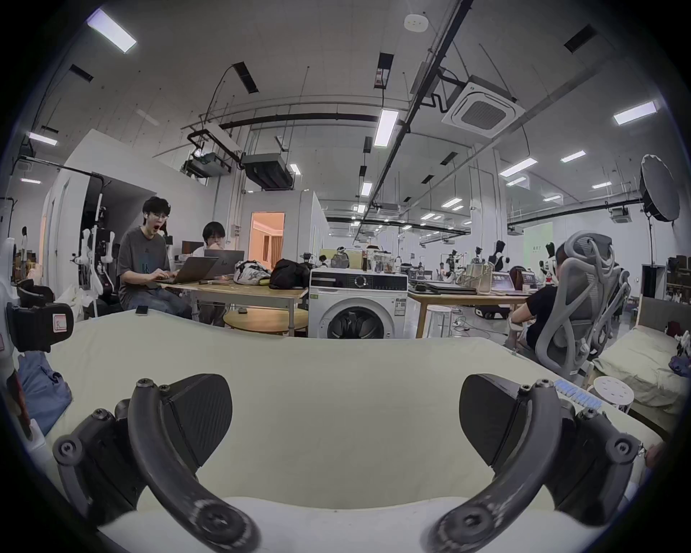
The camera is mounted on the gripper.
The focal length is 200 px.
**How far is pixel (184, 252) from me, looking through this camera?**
3.926 meters

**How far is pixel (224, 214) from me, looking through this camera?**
5.171 meters

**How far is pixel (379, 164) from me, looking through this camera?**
7.399 meters

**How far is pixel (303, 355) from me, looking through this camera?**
0.696 meters

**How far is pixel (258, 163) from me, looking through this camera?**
4.366 meters

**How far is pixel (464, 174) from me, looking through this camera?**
5.983 meters

